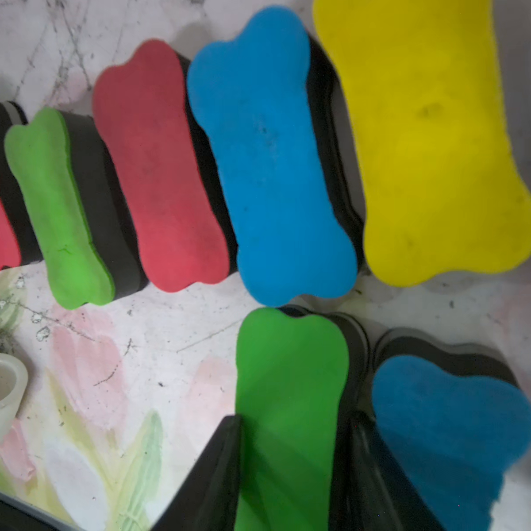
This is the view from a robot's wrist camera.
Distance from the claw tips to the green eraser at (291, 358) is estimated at 2.5 centimeters.
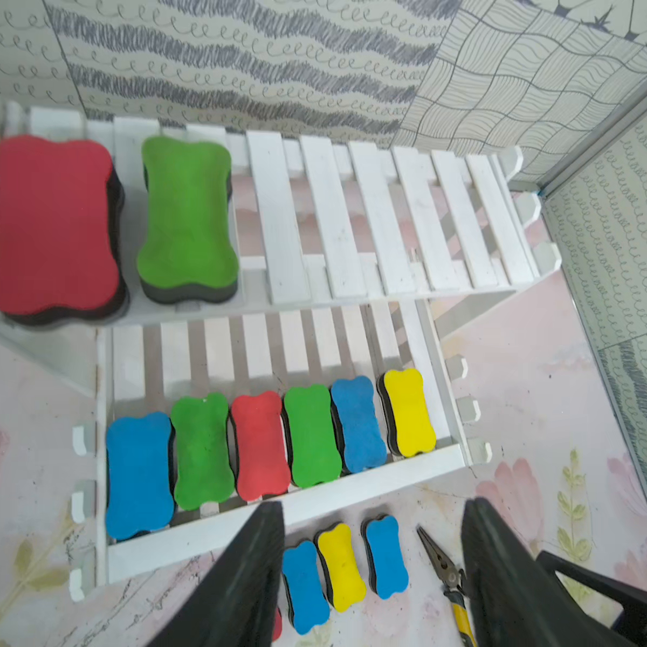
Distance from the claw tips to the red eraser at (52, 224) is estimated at 15.0 centimeters.
